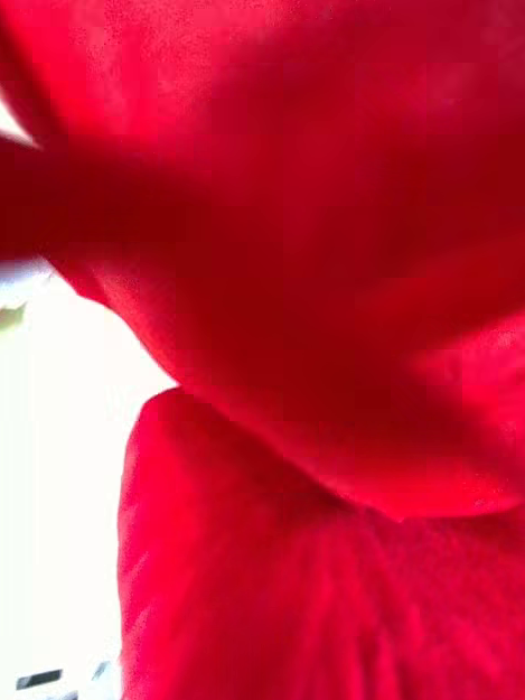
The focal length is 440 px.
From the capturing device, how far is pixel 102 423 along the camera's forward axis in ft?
1.212

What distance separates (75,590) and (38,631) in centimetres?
6.7

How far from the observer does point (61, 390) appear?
0.361 m

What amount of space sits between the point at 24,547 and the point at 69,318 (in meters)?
0.229

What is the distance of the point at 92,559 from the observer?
1.340 ft

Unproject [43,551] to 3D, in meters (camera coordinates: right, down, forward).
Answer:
(-0.206, 0.189, 0.407)

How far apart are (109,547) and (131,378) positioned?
171 millimetres

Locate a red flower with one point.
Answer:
(311,327)

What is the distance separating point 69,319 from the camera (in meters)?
0.344

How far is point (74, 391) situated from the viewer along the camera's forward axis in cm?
36.2

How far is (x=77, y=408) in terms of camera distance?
1.200 ft

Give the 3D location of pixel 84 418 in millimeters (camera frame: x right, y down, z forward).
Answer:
(-150, 58, 368)

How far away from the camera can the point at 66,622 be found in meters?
0.430

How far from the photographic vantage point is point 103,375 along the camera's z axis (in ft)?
1.173
